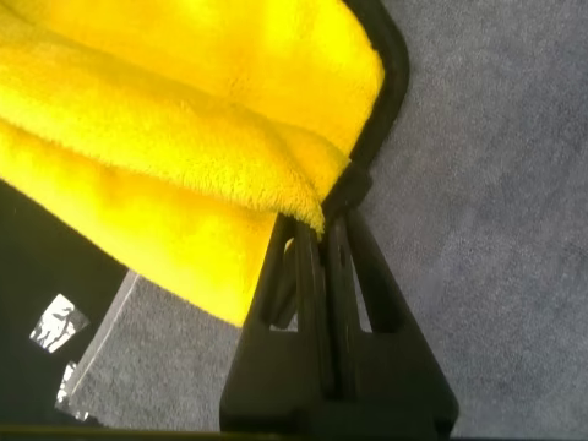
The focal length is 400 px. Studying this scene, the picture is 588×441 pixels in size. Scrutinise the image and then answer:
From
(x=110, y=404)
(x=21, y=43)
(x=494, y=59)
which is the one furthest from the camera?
(x=110, y=404)

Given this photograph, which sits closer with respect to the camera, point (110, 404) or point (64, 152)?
point (64, 152)

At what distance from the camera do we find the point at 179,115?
0.147m

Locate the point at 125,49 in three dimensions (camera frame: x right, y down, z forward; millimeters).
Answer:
(-74, -75, 171)

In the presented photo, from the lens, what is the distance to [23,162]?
16.2 centimetres

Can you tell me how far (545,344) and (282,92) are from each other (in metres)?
0.168

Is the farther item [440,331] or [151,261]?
[440,331]

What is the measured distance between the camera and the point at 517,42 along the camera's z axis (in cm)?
17.3

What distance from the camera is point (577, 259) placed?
0.598ft

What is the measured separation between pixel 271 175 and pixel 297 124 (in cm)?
4.7

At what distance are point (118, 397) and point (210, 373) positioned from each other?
0.160 feet

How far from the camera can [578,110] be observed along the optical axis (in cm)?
17.6

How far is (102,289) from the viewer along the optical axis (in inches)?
7.55

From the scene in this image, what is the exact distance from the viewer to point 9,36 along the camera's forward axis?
153mm

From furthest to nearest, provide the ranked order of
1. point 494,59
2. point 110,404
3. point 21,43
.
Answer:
point 110,404 > point 494,59 > point 21,43

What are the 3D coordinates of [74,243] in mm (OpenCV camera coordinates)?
(-107, 11, 189)

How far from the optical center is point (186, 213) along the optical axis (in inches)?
6.33

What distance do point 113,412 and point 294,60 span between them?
0.189 metres

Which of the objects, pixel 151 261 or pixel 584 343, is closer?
pixel 151 261

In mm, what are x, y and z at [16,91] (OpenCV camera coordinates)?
(-104, -49, 146)

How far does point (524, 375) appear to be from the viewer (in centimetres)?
18.8

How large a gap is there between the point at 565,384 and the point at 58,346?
247 millimetres

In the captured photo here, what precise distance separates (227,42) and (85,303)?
0.141 m
